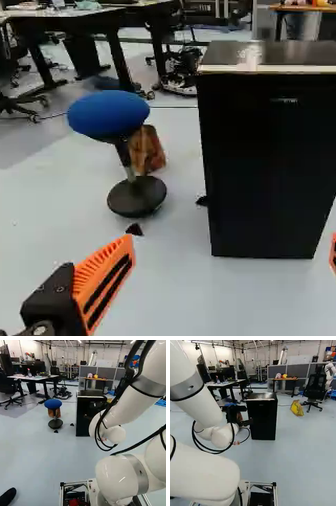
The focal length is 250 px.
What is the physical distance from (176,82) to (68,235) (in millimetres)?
1889

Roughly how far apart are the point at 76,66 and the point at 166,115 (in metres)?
1.860

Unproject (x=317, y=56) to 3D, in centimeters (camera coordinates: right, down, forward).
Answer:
(43.3, -32.9, 67.2)

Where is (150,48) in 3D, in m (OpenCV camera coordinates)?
(-0.249, -1.955, 4.450)

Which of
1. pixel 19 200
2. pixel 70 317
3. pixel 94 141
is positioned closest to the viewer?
pixel 70 317

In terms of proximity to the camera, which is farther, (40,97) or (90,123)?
(40,97)

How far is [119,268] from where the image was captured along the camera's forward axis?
17.2 centimetres

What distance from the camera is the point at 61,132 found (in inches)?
90.72

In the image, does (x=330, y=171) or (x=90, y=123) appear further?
(x=90, y=123)

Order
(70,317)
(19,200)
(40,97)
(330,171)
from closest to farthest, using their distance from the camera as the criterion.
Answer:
(70,317)
(330,171)
(19,200)
(40,97)

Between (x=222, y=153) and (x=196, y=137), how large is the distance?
1.218 m

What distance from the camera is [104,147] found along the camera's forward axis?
78.78 inches

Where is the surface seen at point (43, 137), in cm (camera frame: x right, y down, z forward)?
(-93.6, -22.7, 226.4)

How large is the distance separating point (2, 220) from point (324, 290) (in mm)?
1605

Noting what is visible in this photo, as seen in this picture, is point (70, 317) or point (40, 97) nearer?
point (70, 317)

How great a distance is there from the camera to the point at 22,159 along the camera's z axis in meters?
2.029

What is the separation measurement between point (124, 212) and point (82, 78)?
2679 mm

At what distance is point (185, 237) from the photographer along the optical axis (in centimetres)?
119.0

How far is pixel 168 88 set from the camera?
2.695 meters

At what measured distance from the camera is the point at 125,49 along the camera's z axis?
177.89 inches

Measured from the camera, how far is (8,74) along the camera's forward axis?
7.847ft

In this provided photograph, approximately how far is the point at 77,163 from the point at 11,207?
45.5 cm

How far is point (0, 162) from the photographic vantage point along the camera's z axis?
2033 millimetres
